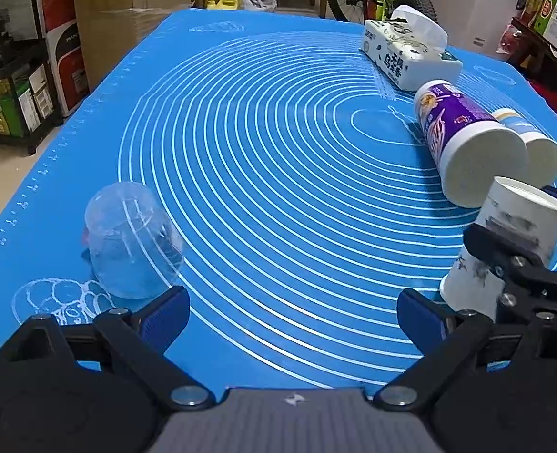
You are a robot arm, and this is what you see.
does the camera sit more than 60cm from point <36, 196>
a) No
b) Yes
a) No
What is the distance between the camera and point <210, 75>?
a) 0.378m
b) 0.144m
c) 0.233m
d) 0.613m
a) 0.378m
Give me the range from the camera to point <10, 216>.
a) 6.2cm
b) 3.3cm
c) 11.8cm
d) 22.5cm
d) 22.5cm
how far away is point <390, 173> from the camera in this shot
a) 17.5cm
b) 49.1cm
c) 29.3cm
c) 29.3cm
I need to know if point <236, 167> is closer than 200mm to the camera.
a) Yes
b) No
b) No
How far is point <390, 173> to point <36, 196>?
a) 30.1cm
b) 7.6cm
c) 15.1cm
a) 30.1cm
